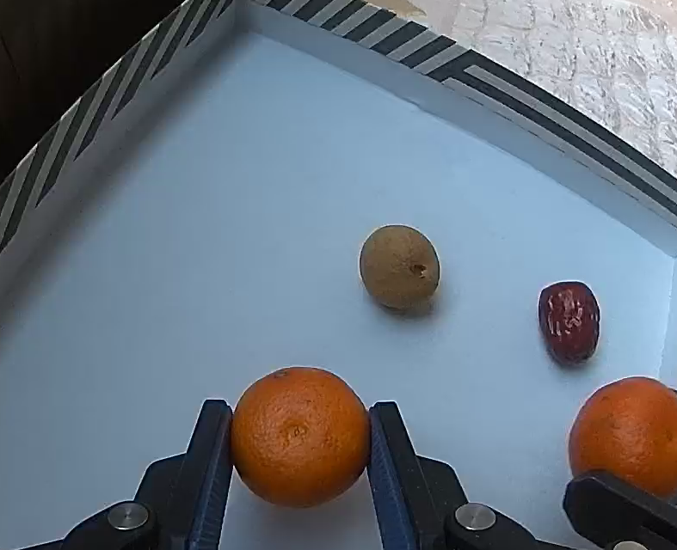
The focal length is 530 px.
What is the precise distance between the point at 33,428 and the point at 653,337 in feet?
0.732

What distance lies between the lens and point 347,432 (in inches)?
4.28

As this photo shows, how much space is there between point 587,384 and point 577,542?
5.5 cm

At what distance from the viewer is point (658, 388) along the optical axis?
109 millimetres

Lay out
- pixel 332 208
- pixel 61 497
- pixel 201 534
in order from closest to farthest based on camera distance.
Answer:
pixel 201 534
pixel 61 497
pixel 332 208

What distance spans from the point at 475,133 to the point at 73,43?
246mm

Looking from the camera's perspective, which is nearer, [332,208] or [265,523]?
[265,523]

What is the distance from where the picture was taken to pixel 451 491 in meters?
0.088

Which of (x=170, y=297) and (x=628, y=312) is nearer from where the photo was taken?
(x=170, y=297)

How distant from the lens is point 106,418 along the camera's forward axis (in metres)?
0.139

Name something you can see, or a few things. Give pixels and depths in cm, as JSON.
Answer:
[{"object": "tan round fruit", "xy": [399, 268], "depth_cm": 15.2}, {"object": "red date", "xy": [569, 321], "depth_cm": 16.1}, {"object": "orange tangerine", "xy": [300, 435], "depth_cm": 10.5}]

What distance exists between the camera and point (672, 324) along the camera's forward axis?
18.5 cm

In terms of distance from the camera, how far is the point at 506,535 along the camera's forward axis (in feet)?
0.239

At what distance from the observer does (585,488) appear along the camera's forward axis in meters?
0.100

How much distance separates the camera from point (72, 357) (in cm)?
14.4

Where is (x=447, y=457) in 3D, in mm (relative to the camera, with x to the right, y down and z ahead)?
(34, 55, 152)

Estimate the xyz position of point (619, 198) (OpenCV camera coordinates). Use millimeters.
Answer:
(116, -32, 196)
